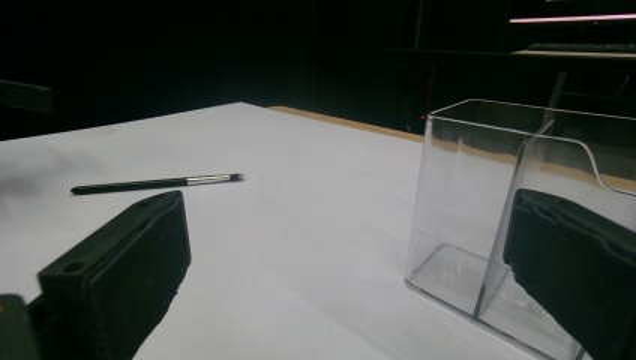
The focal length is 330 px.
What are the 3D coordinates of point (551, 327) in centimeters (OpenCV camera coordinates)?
(10.4, 6.6, 14.4)

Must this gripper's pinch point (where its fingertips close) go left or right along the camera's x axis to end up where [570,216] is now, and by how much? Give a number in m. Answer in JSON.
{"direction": "right", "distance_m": 0.043}

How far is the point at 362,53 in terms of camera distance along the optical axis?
1301mm

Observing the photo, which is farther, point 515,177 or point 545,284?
point 515,177

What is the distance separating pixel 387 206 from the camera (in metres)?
0.28

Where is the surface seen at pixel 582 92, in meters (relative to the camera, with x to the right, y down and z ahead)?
(1.122, -0.370, 1.368)

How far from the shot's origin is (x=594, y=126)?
6.21 inches

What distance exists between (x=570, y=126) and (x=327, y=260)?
15.5 centimetres

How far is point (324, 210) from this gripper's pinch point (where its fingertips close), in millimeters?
165

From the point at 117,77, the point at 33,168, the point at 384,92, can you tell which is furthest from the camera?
the point at 384,92

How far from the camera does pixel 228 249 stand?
0.23m

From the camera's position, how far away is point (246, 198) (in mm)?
295

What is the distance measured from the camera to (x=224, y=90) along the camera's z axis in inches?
48.09

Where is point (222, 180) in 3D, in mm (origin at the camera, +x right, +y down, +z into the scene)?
(-95, 1, 327)

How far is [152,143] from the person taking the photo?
433 millimetres

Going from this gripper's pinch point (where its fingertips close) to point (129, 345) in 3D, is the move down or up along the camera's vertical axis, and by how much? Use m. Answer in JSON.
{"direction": "down", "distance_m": 0.027}

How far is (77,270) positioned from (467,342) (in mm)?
169

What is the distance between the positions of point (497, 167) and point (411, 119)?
1980 millimetres

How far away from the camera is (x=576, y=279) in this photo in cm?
6.4

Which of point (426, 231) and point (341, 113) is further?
point (341, 113)

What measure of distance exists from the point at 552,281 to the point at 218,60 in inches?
49.56

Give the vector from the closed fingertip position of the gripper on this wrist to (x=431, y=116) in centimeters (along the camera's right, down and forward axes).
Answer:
(4.5, -3.6, 4.1)

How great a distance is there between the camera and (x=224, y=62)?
3.927 feet

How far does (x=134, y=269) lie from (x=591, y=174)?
146 millimetres

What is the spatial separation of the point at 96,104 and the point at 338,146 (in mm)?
777

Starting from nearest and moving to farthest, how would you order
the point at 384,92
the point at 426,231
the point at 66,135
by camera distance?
the point at 426,231
the point at 66,135
the point at 384,92

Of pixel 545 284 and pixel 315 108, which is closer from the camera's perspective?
pixel 545 284
